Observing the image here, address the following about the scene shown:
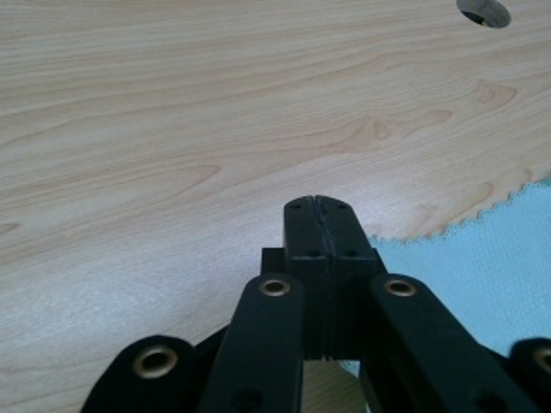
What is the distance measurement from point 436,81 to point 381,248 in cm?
14.7

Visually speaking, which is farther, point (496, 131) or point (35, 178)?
point (496, 131)

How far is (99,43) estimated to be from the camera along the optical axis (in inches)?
9.36

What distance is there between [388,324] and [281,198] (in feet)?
0.454

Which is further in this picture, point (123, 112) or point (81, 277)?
point (123, 112)

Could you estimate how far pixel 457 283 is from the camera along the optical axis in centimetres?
19.0

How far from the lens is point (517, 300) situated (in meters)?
0.190

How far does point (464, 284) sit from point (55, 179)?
0.213 meters

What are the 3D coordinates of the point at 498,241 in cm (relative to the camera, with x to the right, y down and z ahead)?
(12.4, 2.0, 20.6)

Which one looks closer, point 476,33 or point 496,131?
point 496,131

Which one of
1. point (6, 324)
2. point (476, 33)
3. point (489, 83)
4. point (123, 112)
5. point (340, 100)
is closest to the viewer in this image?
point (6, 324)

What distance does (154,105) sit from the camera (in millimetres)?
220

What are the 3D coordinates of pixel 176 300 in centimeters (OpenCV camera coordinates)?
(-4.4, 4.2, 16.6)

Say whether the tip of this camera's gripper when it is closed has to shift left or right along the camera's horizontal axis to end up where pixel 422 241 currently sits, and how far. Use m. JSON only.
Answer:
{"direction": "right", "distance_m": 0.069}

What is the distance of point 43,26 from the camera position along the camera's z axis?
0.783 ft

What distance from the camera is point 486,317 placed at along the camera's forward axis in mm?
183

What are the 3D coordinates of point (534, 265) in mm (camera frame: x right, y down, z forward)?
(141, 32, 201)

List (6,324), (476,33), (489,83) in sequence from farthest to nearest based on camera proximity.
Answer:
(476,33)
(489,83)
(6,324)

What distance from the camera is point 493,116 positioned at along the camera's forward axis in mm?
257

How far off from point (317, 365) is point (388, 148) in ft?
0.441

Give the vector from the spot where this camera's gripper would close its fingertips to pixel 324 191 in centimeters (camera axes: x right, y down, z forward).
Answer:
(1.7, -1.6, 9.3)

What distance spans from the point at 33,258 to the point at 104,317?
0.141ft

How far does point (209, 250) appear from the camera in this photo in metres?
0.180

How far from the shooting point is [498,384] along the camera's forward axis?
50 millimetres

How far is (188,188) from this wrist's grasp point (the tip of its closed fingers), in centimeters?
10.1

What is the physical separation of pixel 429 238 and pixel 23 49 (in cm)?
26.3

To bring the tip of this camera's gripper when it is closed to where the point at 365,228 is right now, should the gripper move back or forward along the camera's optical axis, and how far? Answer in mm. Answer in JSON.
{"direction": "forward", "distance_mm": 85}
